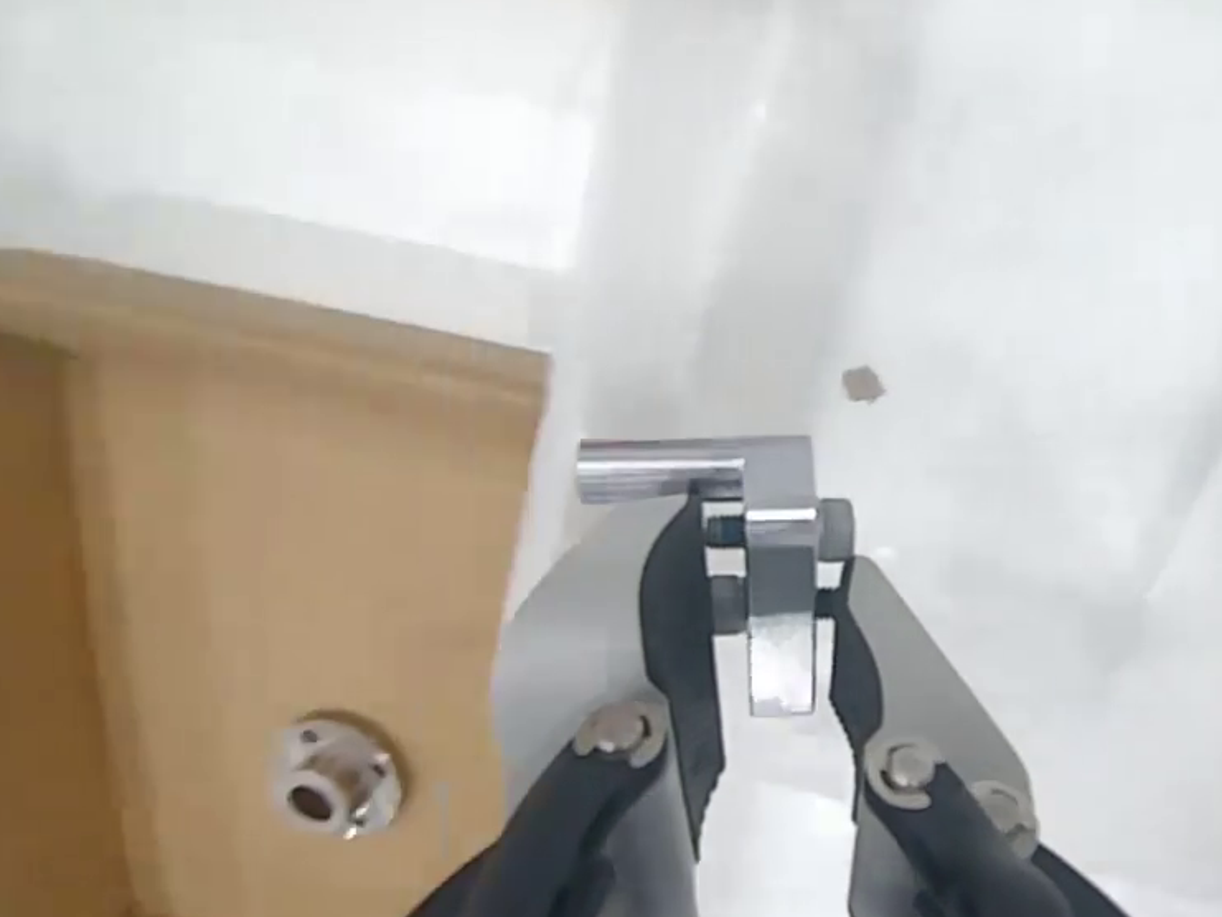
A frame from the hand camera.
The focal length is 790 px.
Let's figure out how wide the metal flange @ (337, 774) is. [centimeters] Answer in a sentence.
The physical width of the metal flange @ (337, 774) comes out to 5.3 centimeters.
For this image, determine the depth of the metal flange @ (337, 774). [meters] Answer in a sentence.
Along the camera's viewing axis, the metal flange @ (337, 774) is 0.315 meters out.
